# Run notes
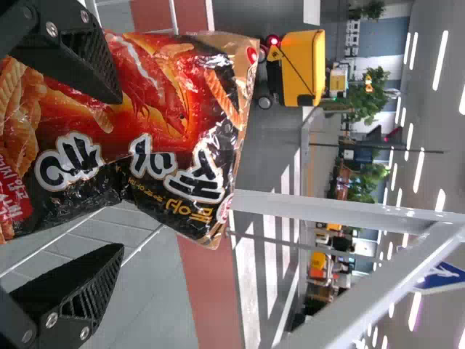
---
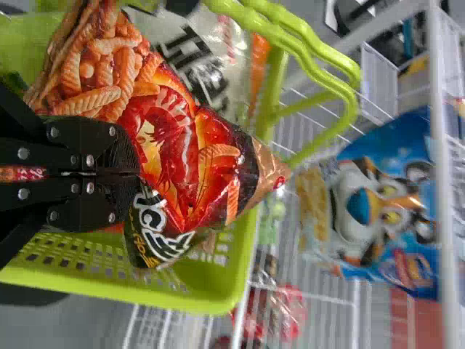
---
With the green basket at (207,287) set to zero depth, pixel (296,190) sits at 23.1 cm.
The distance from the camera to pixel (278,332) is 52.7 cm.
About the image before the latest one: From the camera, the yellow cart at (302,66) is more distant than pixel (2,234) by 268.4 cm.
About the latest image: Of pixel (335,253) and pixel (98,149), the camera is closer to pixel (98,149).
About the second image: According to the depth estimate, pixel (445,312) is 20.9 cm from the camera.
